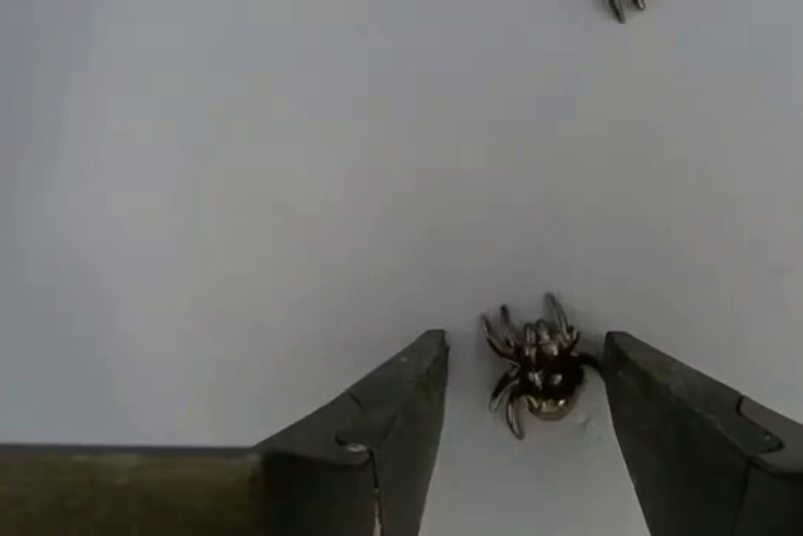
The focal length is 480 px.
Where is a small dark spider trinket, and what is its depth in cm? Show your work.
Location: (543, 378)
Edge pixels: (503, 306), (560, 417)
Apparent size = sqrt((560 - 503)**2 + (417 - 306)**2) = 125 px
Real size ~ 2.8 cm
Distance = focal length * real size / apparent size = 480 * 2.8 / 125 = 10.8 cm
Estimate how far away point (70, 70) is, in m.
0.107
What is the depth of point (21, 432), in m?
0.108
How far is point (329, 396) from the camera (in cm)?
10.8
